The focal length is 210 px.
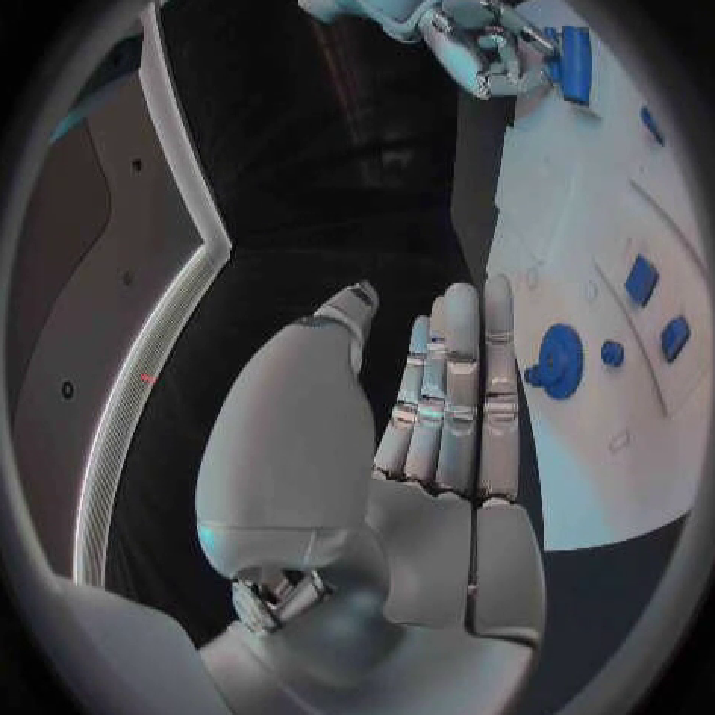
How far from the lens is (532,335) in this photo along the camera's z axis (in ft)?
0.666

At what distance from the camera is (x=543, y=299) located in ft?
0.572

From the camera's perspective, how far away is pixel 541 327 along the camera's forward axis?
0.181 m

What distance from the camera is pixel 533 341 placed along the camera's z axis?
0.199m

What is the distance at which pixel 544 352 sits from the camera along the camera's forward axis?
0.513 ft
